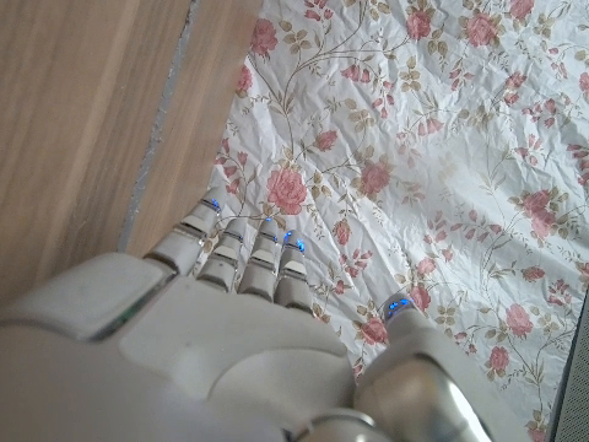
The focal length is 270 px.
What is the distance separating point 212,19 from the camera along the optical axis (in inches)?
11.73

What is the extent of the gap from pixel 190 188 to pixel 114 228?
0.603 feet

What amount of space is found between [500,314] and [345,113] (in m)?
0.49

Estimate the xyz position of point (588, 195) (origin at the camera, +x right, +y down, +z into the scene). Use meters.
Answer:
(0.609, -0.047, 0.588)

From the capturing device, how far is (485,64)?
1.798 feet

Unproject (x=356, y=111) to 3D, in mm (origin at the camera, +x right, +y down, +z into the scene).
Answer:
(116, -191, 529)

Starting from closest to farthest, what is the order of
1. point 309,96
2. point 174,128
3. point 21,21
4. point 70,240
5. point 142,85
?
point 21,21, point 70,240, point 142,85, point 174,128, point 309,96

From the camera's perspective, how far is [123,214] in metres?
0.22

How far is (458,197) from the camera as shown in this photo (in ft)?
1.82

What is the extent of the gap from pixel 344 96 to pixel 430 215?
27.4cm

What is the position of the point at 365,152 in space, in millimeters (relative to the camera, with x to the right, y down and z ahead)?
(135, -120, 536)

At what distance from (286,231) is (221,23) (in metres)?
0.30

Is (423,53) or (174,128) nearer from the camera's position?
(174,128)

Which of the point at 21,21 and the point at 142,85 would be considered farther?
the point at 142,85

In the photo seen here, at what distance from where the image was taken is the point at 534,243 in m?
0.58

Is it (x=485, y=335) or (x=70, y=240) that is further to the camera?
(x=485, y=335)

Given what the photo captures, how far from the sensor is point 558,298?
23.33 inches

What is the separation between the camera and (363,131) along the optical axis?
532mm

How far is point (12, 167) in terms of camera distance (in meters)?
0.12

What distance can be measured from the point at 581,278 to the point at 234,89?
789mm

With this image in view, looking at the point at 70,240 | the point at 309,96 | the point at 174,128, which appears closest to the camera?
the point at 70,240

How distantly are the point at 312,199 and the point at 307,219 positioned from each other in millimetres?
36

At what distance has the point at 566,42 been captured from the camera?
576mm
